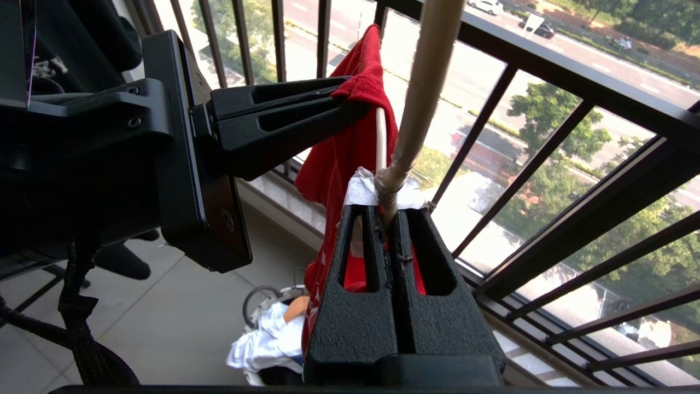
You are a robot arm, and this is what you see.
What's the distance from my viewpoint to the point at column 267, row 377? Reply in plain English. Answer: The point at column 267, row 377 sits about 97.2 cm away.
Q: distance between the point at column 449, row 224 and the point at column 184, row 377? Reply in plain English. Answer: Roughly 99.8 cm.
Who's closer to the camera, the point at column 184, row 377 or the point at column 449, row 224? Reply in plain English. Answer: It's the point at column 449, row 224.
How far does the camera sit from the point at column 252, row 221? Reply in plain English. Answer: The camera is 142.6 cm from the point at column 252, row 221.
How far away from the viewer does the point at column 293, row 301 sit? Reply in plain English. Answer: Depth: 103.5 cm.
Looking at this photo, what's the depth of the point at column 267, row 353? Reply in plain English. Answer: Roughly 94.4 cm.
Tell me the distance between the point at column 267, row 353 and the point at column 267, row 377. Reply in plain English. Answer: About 8.3 cm apart.
